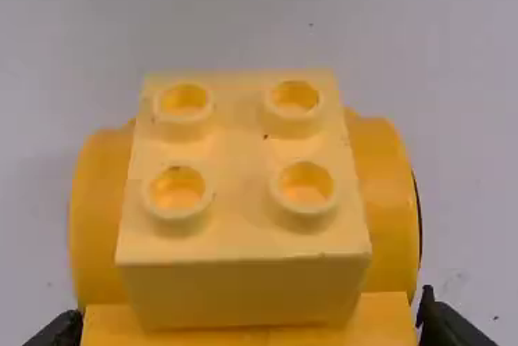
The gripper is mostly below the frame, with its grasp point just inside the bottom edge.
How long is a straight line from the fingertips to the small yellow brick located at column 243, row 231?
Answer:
3.5 cm
